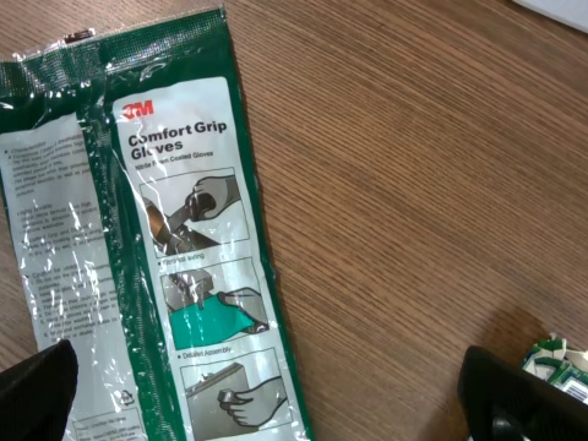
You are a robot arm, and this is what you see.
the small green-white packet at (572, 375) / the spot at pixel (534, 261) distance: 57 mm
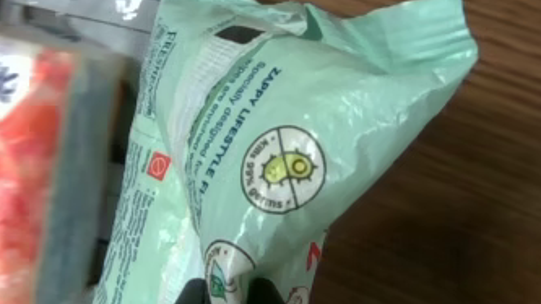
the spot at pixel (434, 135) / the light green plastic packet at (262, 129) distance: 68 mm
